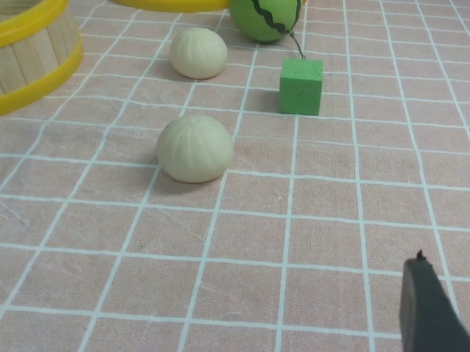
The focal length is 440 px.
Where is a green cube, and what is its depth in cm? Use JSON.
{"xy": [301, 71], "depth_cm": 38.4}
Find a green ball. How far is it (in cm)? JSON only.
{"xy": [265, 18], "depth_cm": 45.0}
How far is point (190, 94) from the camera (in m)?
0.413
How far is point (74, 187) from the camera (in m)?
0.316
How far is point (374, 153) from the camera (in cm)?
36.1
